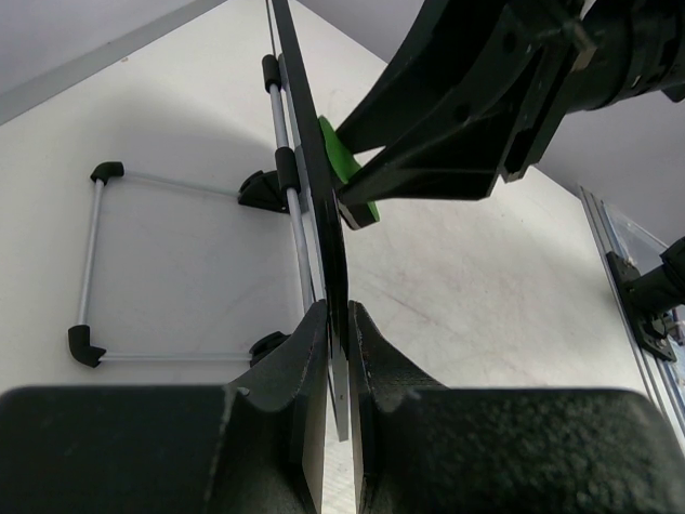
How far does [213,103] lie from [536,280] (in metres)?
0.443

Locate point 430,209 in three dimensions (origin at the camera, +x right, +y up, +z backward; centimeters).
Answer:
(10.7, 5.8, -52.1)

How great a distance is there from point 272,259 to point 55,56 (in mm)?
254

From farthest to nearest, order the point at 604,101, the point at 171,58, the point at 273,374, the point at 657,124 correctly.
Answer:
the point at 657,124 → the point at 171,58 → the point at 604,101 → the point at 273,374

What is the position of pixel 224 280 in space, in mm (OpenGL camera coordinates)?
(-88, -18, -316)

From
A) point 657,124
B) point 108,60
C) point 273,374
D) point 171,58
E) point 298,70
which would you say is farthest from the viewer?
point 657,124

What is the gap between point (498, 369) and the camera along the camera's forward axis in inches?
16.03

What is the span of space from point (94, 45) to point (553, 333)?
571 mm

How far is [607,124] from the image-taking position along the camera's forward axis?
2.607 feet

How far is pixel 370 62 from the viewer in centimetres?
71.4

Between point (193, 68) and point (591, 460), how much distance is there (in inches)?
19.95

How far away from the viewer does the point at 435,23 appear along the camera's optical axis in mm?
196

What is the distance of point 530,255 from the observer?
1.915 ft

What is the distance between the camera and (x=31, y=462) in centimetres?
3.0

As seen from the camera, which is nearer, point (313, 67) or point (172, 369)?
point (172, 369)

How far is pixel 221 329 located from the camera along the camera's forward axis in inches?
11.47

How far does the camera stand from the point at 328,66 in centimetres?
62.2

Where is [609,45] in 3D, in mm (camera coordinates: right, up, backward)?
(115, 91, -182)

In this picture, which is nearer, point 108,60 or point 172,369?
point 172,369

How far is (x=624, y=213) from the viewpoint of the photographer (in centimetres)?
90.9

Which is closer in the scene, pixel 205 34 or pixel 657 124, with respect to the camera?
pixel 205 34

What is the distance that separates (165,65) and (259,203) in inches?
7.60

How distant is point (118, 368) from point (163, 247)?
95mm
